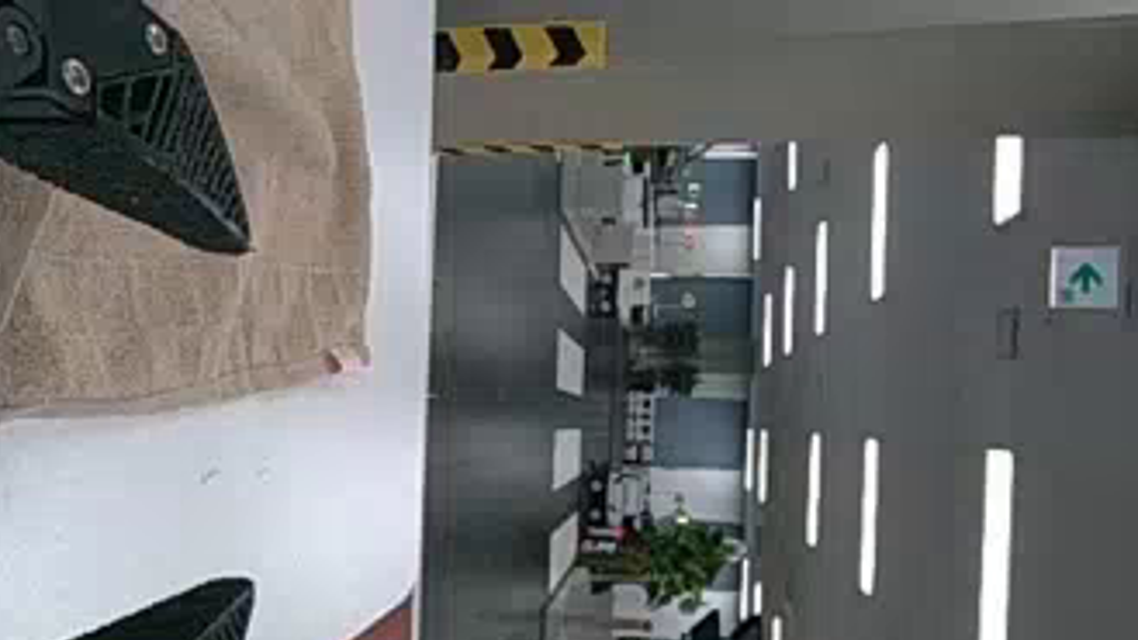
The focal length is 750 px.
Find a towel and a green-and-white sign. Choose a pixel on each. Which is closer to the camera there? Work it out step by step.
Towel: at (126, 323), depth ≈ 30.1 cm
Green-and-white sign: at (1084, 268), depth ≈ 276.2 cm
Comparison: 30.1 < 276.2
Closer: towel
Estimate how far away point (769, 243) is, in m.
9.702
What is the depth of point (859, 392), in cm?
671.7
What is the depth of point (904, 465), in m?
5.352
